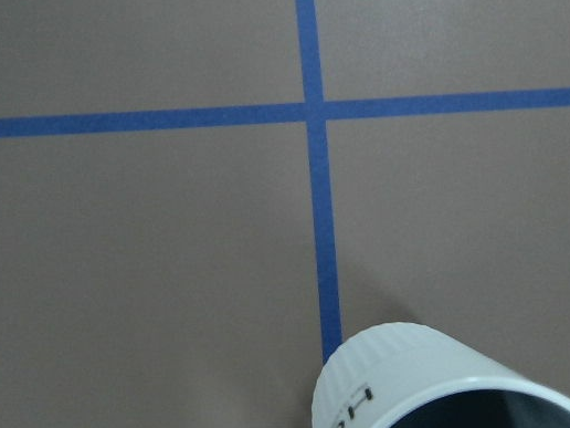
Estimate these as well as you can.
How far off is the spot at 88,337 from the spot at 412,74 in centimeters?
About 20.7 cm.

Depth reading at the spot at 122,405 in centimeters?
About 24.1 cm.

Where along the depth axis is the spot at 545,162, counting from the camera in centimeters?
About 25.9 cm.

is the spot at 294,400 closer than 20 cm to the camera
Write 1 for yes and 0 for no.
0

